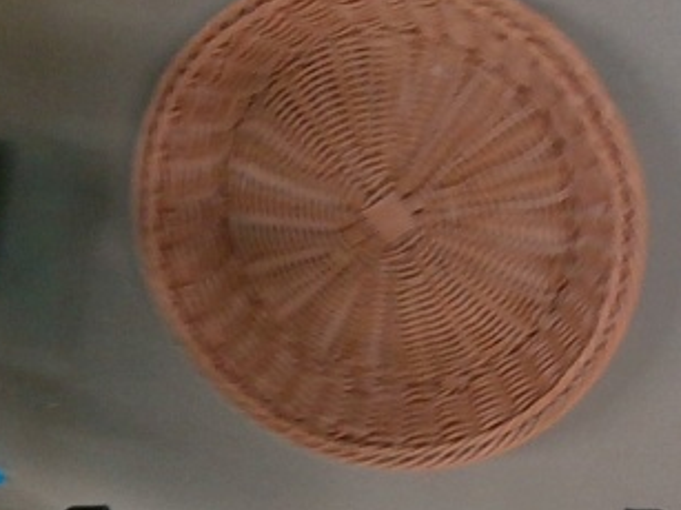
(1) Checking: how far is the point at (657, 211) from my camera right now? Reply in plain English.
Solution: The depth at the point at (657, 211) is 481 mm.
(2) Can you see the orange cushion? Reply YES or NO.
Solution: NO.
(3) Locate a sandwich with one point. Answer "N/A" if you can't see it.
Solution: N/A
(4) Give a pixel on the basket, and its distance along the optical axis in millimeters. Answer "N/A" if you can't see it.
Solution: (389, 213), 518 mm
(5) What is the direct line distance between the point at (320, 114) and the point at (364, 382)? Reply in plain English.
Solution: The actual distance between the point at (320, 114) and the point at (364, 382) is close to 170 mm.
